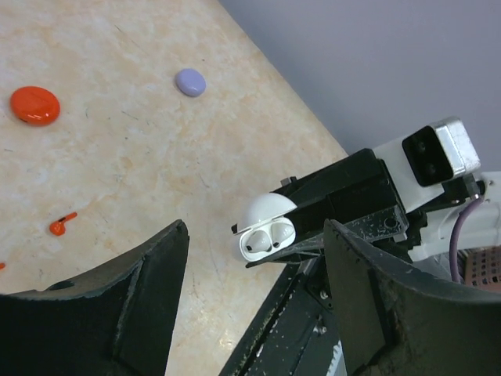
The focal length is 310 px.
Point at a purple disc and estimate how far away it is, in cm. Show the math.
Location: (190, 81)
Opposite edges: (180, 71), (201, 92)
Size in the image = √((201 − 180)² + (92 − 71)²) = 30 px
Actual size ≈ 4.9 cm
Depth = focal length × actual size ÷ size in the image = 310 × 4.9 ÷ 30 = 50.6 cm
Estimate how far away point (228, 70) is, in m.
0.598
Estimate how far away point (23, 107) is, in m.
0.347
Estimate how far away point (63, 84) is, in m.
0.402
